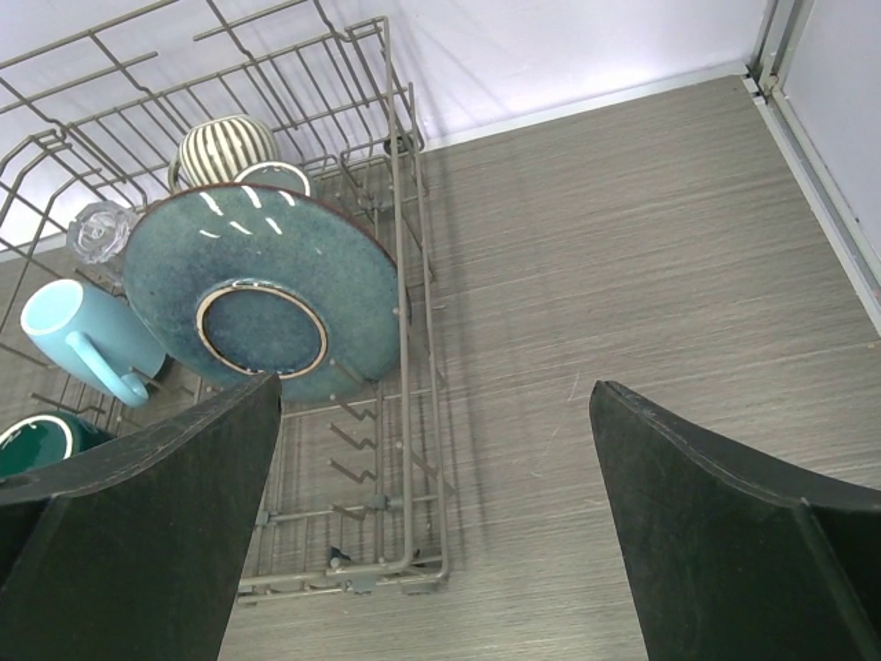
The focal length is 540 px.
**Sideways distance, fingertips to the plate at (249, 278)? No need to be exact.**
It comes to 125 millimeters left.

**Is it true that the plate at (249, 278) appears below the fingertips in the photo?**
No.

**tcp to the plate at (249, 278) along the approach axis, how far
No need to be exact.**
It's 170 millimeters.

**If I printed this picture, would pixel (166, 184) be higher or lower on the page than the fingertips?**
In the picture, pixel (166, 184) appears higher than the fingertips.

